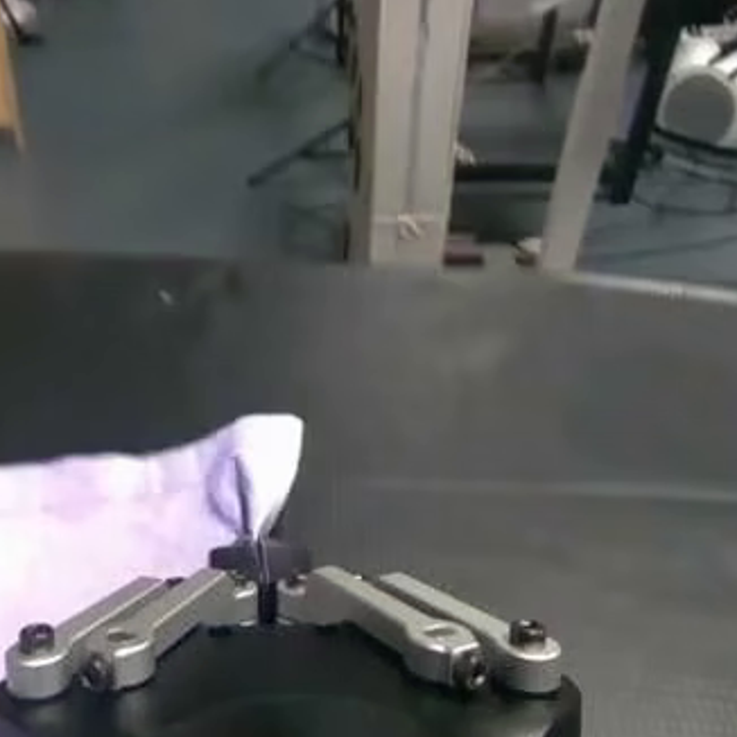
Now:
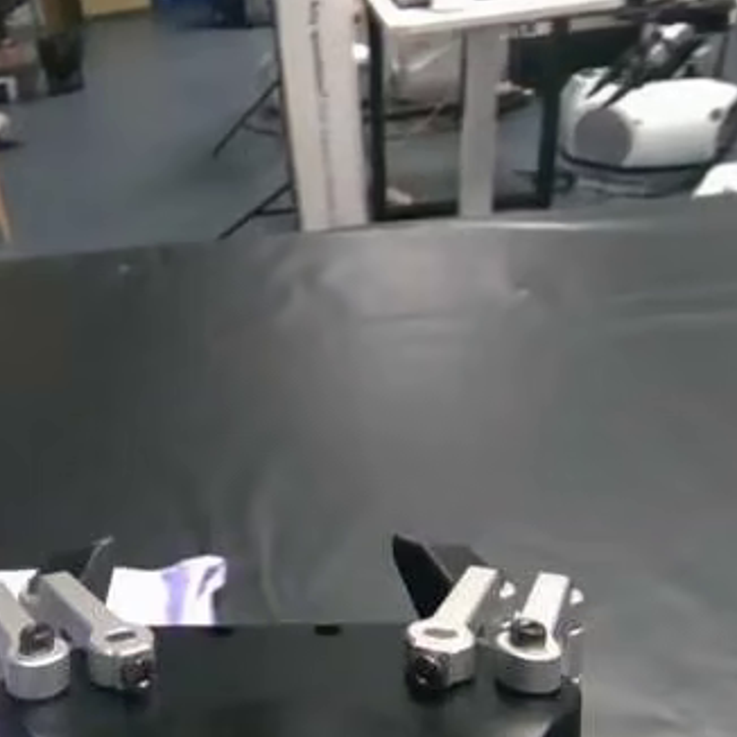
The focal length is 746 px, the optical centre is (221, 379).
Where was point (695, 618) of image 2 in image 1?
out of view
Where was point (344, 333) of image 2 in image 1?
[565, 516]
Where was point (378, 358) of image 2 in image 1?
[647, 600]
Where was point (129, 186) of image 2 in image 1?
[161, 103]
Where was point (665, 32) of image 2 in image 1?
out of view
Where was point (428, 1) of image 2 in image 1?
out of view
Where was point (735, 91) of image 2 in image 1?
out of view
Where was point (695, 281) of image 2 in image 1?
out of view
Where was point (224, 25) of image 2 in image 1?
out of view
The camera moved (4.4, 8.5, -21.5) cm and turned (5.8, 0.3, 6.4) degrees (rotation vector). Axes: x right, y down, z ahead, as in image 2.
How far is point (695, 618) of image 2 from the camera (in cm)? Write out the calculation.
Same point in image 1: out of view, so can't triangulate
Depth by eye: about 26.8 cm
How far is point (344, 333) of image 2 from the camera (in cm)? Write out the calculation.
Same point in image 1: (565, 516)
Lens distortion: small
Without the rotation = (565, 516) rotated by (-5.8, -0.3, -6.4) degrees = (585, 555)
Disparity in x = 585 - 344 = 241 px
Pixels from centre = 585 - 221 = 364 px
Depth = (focal length * move right - pixels from centre * move ahead) / disparity = (746 * 4.4 - 364 * (-21.5)) / 241 = (3282.4 - (-7826)) / 241 = 11108.4 / 241 = 46.1 cm
